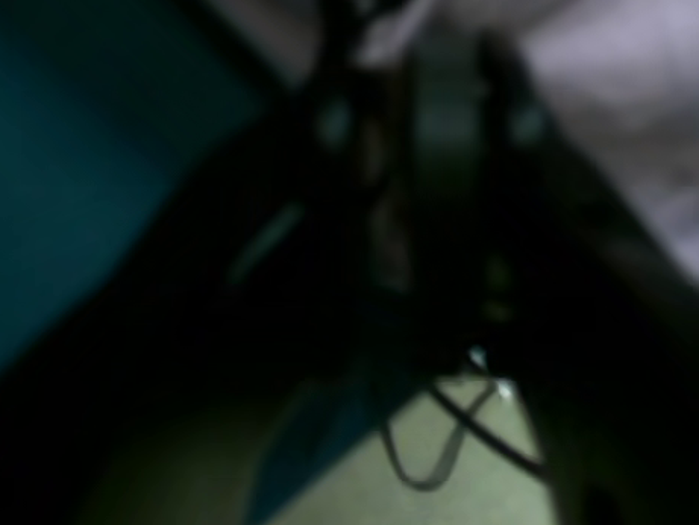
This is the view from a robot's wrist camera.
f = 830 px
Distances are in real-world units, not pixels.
Operator: How far is pixel column 454, row 157 away from pixel column 199, row 81?
Robot: About 48 mm
Operator: Distance of pixel column 263, row 96 from the lens?
Robot: About 127 mm
Operator: At what distance from the camera does pixel column 161, row 120 appear?
Robot: About 125 mm
Operator: Is pixel column 454, row 157 nearer to the point the photo was taken from than pixel column 199, row 81?
Robot: Yes
Operator: Which is the more distant of pixel column 67, row 260 and pixel column 514, row 510?
Robot: Pixel column 514, row 510
Operator: Give the depth of pixel column 97, row 228 relative to the camera.
Robot: About 129 mm
Operator: Find the distance between pixel column 514, row 510 and pixel column 263, row 96.
Robot: About 1082 mm
